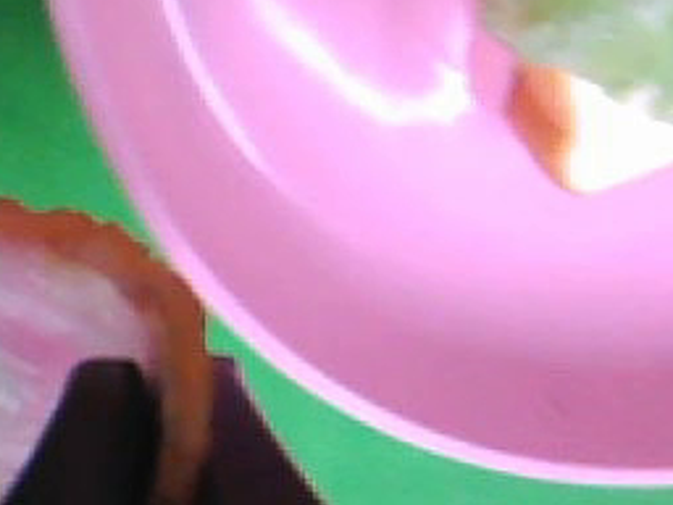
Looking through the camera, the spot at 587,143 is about seven inches away.
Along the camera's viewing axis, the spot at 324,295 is seven inches out.
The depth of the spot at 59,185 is eight inches.
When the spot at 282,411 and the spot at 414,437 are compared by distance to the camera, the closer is the spot at 414,437.
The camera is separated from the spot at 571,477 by eight inches.
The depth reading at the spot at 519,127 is eight inches.
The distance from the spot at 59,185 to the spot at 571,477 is three inches.
